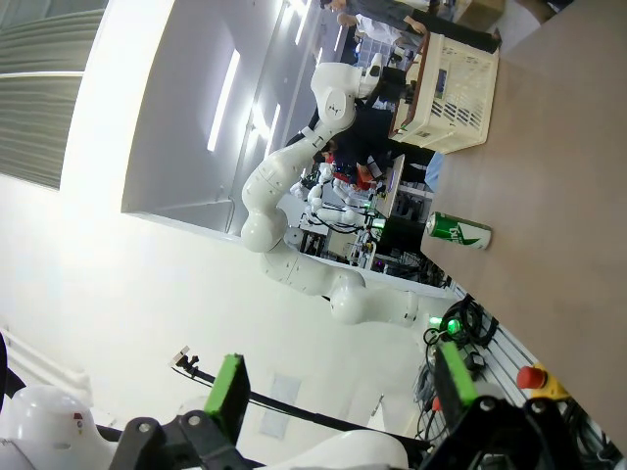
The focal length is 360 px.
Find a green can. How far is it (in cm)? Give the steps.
Pixel: (458, 231)
Opposite edges: (455, 242), (462, 218)
Size in the image = sqrt((462 - 455)^2 + (242 - 218)^2) = 25 px
Physical size: about 5.1 cm
Depth = focal length * physical size / size in the image = 360 * 5.1 / 25 = 73.4 cm
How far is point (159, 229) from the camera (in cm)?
207.8
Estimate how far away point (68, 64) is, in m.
3.033
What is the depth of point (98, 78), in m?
2.345
